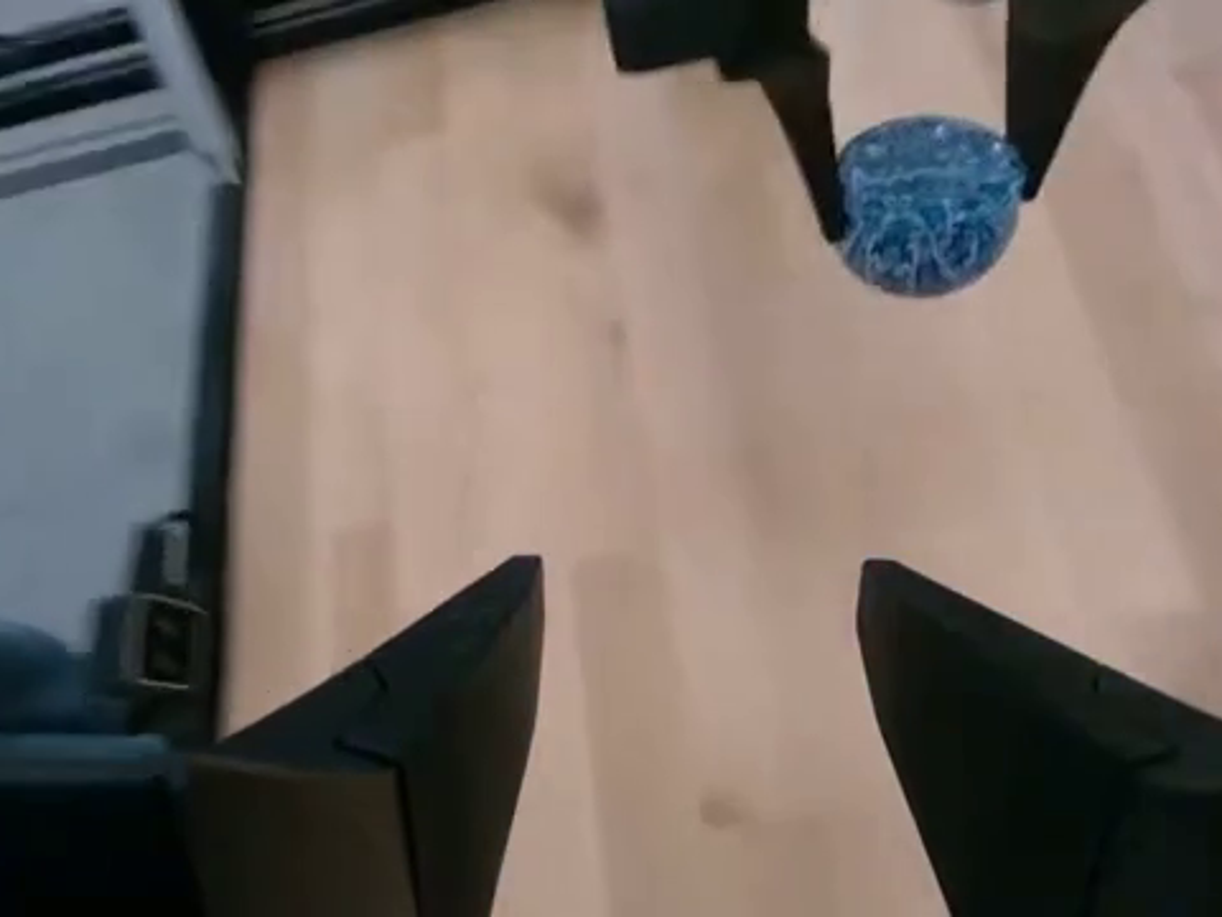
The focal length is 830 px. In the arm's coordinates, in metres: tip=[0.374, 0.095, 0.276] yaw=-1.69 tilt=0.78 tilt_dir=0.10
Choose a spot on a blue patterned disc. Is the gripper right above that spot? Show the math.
Blue patterned disc: at (933, 174)
Spot straight below the gripper: (790, 741)
Offset right in the picture ≈ 0.064 m
Offset up in the picture ≈ 0.168 m
Picture right, in the arm's axes = (cos(yaw), sin(yaw)) = (cos(-1.69), sin(-1.69)) = (-0.119, -0.993)
Picture up, in the arm's axes = (-sin(yaw), cos(yaw)) = (0.993, -0.119)
Move = offset right × picture right + offset up × picture up = 0.064 × (-0.119, -0.993) + 0.168 × (0.993, -0.119) = (0.159, -0.084) m
Target = tip + move = (0.374, 0.095) + (0.159, -0.084) = (0.533, 0.011) m
Length of the move = √(0.159² + (-0.084)²) = 0.180 m
Lined up (within 0.02 m)? 0.180 ≥ 0.02, so no
